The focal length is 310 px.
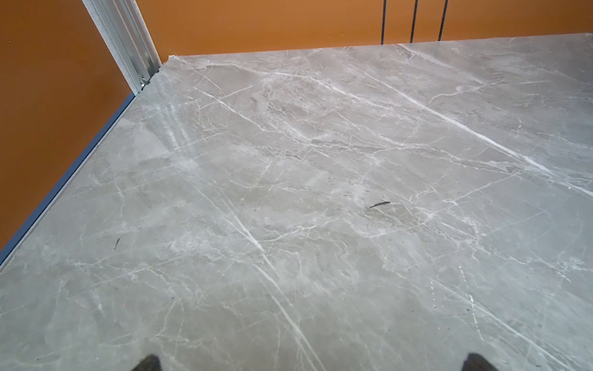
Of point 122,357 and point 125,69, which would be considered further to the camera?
point 125,69

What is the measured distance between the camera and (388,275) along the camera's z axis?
0.183 metres

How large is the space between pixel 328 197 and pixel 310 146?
0.195 ft

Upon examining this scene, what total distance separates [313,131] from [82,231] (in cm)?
20.0

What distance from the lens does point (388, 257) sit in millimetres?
191

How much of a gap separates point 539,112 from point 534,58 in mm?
97

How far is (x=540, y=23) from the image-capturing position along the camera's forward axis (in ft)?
1.217

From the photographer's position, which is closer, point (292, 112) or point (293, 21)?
point (292, 112)

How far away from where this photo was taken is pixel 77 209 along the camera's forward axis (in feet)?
0.846

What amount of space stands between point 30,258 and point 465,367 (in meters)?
0.279

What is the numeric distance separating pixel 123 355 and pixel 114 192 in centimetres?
13.5

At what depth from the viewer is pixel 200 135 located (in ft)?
1.001

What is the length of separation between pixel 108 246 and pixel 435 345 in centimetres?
22.3

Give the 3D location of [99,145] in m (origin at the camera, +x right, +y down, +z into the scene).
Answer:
(-0.192, -0.036, 0.316)

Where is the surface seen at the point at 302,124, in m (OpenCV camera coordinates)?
(0.006, -0.054, 0.297)

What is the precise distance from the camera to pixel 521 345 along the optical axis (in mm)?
147

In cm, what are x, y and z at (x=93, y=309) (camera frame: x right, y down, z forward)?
(-12.5, 7.2, 19.6)

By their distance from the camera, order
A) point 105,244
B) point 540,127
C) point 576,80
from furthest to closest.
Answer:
1. point 576,80
2. point 540,127
3. point 105,244

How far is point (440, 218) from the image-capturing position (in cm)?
20.5

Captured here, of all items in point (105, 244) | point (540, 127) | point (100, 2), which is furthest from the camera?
point (100, 2)

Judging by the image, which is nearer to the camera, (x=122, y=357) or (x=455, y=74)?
(x=122, y=357)

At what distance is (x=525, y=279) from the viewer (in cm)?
16.8

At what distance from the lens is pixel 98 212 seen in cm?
25.2
